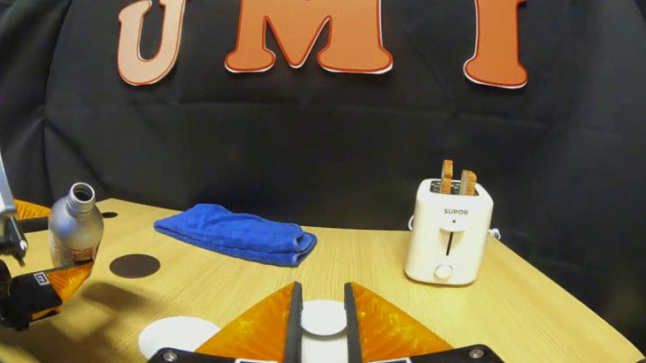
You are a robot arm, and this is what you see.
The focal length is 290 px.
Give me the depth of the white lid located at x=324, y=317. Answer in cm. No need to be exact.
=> The white lid located at x=324, y=317 sits about 12 cm away.
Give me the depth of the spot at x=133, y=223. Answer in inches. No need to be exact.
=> That's 24 in.
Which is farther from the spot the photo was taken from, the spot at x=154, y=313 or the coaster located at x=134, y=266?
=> Farther: the coaster located at x=134, y=266
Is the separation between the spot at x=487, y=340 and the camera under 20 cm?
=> Nope.
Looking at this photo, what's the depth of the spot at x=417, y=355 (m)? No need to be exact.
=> About 0.08 m from the camera.
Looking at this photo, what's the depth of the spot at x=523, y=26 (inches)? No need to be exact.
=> It's roughly 15 in from the lens.
